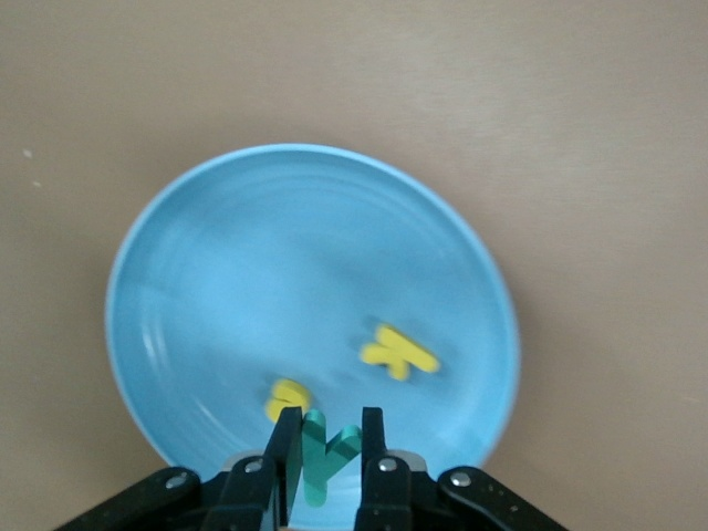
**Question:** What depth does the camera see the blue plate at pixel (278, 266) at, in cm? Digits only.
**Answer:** 21.6

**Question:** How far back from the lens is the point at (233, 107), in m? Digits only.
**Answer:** 0.205

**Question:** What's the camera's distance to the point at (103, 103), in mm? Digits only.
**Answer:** 212

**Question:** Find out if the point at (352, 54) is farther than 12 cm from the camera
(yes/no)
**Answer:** Yes.

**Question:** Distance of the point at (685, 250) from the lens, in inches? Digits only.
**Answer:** 7.6

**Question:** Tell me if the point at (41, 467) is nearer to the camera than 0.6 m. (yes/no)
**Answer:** Yes.

